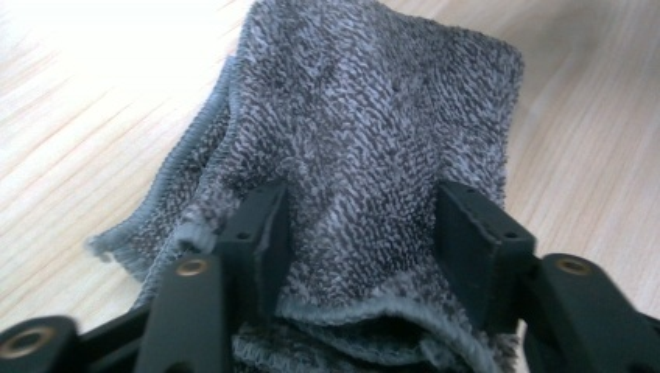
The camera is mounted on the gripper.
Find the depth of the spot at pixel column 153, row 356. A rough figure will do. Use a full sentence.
Looking through the camera, the spot at pixel column 153, row 356 is about 5 cm away.

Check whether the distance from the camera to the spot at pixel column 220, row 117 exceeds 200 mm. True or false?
False

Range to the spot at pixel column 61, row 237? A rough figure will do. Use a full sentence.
Along the camera's viewing axis, the spot at pixel column 61, row 237 is 11 cm out.

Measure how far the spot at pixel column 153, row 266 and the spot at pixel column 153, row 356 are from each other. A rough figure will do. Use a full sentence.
Going straight from the spot at pixel column 153, row 266 to the spot at pixel column 153, row 356 covers 4 cm.

